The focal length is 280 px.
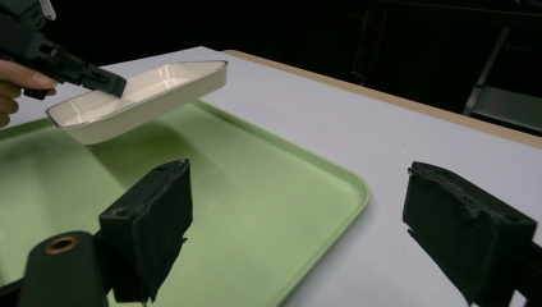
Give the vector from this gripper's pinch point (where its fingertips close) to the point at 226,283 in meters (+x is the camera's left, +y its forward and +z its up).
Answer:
(0.039, 0.080, -0.084)

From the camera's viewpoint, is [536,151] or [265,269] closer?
[265,269]

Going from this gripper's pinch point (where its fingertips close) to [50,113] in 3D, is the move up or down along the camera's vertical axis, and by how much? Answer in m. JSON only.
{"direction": "up", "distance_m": 0.045}

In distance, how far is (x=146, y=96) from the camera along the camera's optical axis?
0.332m

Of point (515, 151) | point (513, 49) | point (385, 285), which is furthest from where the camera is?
point (513, 49)

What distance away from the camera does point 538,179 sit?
30.0 cm

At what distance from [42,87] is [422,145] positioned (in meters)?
0.427

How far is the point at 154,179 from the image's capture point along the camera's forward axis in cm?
7.8

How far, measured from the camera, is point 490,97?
1.434 metres

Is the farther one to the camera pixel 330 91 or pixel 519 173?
pixel 330 91

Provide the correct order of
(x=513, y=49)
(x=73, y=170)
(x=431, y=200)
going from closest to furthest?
(x=431, y=200) < (x=73, y=170) < (x=513, y=49)

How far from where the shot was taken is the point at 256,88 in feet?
1.650

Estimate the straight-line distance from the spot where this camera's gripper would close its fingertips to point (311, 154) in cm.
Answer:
19.5

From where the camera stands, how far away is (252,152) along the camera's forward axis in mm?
322

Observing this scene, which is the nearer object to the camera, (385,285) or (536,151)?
(385,285)

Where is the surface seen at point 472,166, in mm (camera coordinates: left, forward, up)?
(-232, 317, -16)

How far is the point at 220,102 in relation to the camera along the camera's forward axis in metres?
0.447

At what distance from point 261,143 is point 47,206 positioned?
0.714 ft

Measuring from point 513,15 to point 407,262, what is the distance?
1.057 metres

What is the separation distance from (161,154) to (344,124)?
24.6 centimetres

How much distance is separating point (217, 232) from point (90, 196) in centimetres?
13.3

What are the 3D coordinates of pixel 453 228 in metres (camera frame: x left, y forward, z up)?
(-0.050, 0.075, -0.020)

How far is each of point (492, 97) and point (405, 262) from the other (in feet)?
5.398

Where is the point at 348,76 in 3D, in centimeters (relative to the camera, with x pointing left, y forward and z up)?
(-48.0, 171.1, 47.5)

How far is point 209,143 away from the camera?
33.7 centimetres

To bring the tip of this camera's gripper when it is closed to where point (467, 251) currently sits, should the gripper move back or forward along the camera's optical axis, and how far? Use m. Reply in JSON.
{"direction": "back", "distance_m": 0.041}

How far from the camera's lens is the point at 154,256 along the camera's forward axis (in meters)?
0.068
